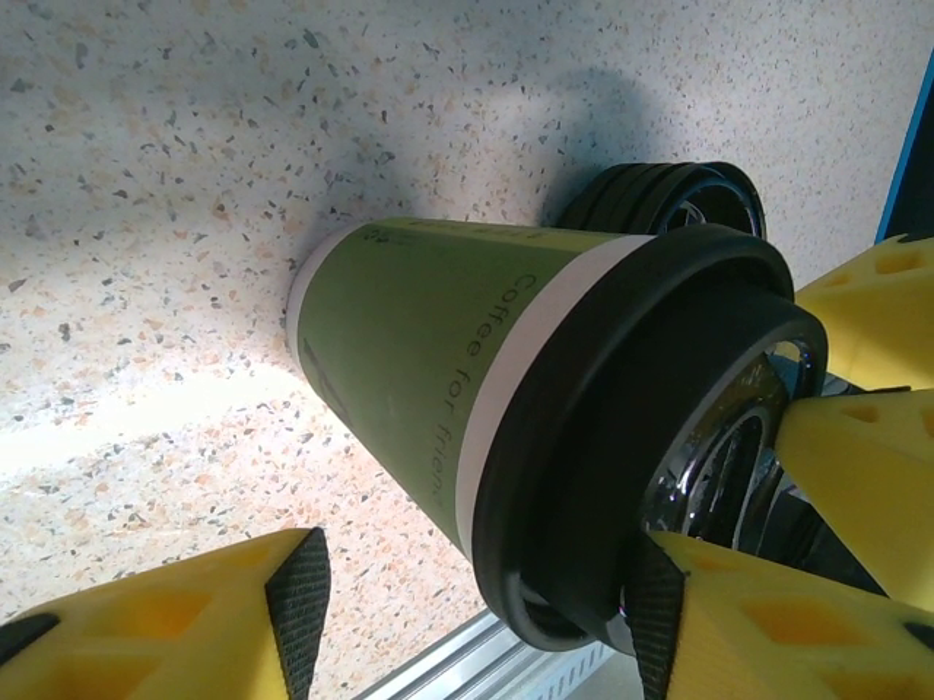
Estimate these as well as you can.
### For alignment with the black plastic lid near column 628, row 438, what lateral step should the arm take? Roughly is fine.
2 cm to the right

